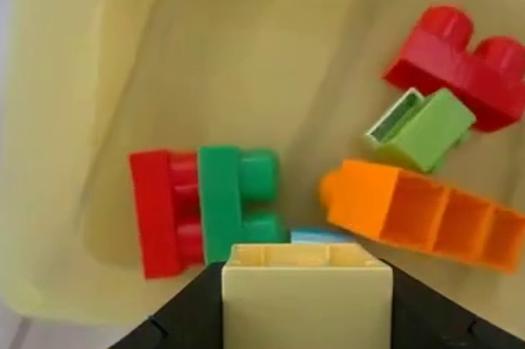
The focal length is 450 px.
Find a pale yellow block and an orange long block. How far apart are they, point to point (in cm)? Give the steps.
Pale yellow block: at (307, 292), depth ≈ 8.4 cm
Orange long block: at (390, 205), depth ≈ 18.8 cm
Offset across the image ≈ 4.9 cm
Depth offset = 18.8 − 8.4 = 10.4 cm
Straight-line distance = √(offset across the image² + depth offset²) = √(4.9² + 10.4²) = 11.5 cm
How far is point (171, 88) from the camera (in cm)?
25.3
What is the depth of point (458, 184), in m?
0.247
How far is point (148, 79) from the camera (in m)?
0.254
